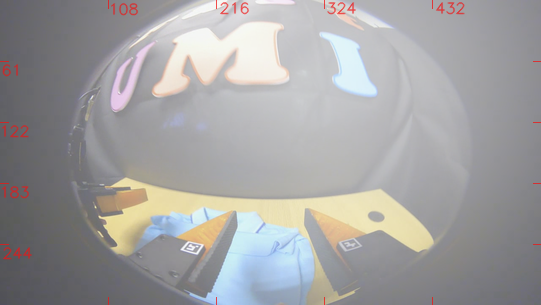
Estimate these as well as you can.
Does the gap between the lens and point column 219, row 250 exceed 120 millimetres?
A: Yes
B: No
B: No
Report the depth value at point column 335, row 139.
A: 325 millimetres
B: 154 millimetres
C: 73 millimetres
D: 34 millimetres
A: 325 millimetres
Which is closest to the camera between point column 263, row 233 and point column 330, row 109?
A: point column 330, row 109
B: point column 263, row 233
B: point column 263, row 233
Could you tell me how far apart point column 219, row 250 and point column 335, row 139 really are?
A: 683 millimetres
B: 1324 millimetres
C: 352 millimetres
C: 352 millimetres
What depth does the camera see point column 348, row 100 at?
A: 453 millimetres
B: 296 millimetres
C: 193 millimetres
B: 296 millimetres
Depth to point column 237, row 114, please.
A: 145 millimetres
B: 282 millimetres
B: 282 millimetres
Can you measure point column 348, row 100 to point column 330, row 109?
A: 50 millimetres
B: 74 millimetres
B: 74 millimetres
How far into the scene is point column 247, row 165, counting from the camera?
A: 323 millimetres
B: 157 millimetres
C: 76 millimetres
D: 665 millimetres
A: 323 millimetres
